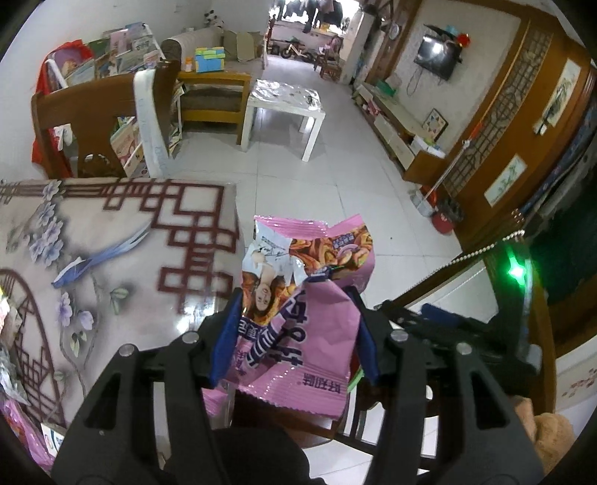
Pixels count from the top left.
- Compute the depth of the spot at pixel [207, 300] in camera coordinates. Roughly is fine. Reply in plain English.
- The range from the camera to the spot at pixel [207, 300] is 0.3 meters.
- Next: the spot at pixel [312, 105] or the spot at pixel [353, 245], which is closer to the camera? Reply in plain English.
- Of the spot at pixel [353, 245] and the spot at pixel [312, 105], the one nearer the lens is the spot at pixel [353, 245].
- Of the spot at pixel [284, 200] and the spot at pixel [405, 160], which one is farther from the camera? Reply in plain English.
- Of the two, the spot at pixel [405, 160] and the spot at pixel [284, 200], the farther is the spot at pixel [405, 160].
